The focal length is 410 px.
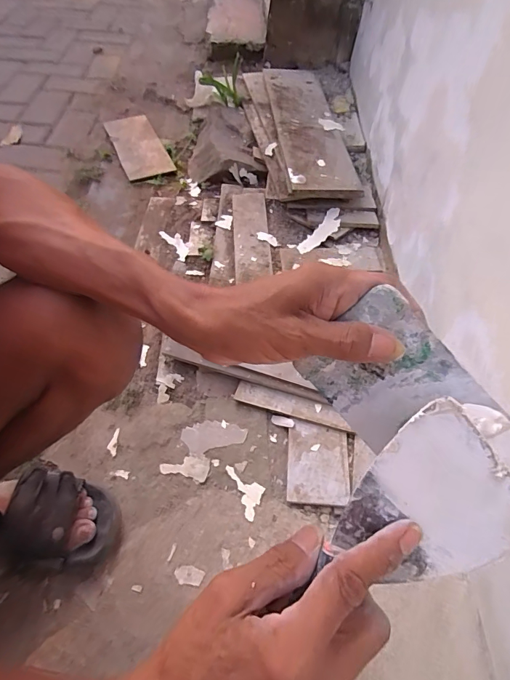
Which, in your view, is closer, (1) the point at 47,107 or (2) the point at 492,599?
(2) the point at 492,599

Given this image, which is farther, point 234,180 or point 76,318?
point 234,180

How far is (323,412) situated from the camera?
2.139 ft

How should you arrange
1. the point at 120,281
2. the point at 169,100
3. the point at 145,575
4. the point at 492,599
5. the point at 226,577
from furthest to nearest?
1. the point at 169,100
2. the point at 145,575
3. the point at 492,599
4. the point at 120,281
5. the point at 226,577

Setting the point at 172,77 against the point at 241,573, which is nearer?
the point at 241,573

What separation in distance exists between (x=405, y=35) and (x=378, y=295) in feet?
2.823

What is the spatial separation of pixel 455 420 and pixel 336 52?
1.418 m

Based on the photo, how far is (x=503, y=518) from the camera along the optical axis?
0.756 feet

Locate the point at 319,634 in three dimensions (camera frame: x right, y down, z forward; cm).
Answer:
(2.9, 13.5, 19.8)

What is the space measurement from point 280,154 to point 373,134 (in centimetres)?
24.4

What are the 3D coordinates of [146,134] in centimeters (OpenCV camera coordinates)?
(-32.2, -60.6, 118.9)

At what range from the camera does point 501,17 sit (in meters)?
0.528

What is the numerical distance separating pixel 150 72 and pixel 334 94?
739mm

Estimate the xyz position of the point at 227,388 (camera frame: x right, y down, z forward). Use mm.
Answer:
(-49, 82, 706)

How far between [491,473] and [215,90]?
4.243ft

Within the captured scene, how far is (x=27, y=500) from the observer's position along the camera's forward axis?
0.527 m

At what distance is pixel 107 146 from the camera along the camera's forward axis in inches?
44.70

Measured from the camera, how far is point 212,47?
1404mm

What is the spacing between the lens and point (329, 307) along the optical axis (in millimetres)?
238

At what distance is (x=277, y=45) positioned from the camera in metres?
1.303

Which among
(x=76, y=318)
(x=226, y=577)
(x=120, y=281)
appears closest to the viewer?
(x=226, y=577)

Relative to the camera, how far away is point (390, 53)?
91.8 centimetres

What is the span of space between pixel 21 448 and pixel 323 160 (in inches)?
32.77
